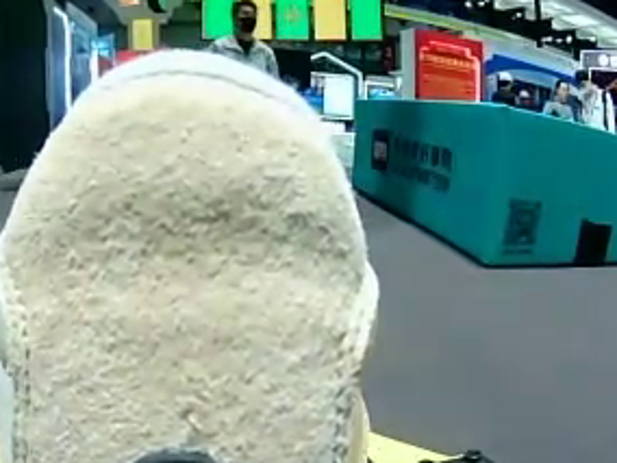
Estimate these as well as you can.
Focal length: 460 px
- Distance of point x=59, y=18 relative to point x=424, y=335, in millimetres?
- Around 6893 millimetres
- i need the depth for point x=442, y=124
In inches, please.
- Around 18 inches
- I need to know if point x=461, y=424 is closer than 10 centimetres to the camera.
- No
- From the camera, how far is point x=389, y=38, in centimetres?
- Around 683 centimetres
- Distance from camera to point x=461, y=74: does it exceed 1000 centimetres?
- No
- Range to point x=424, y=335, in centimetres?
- Around 26 centimetres
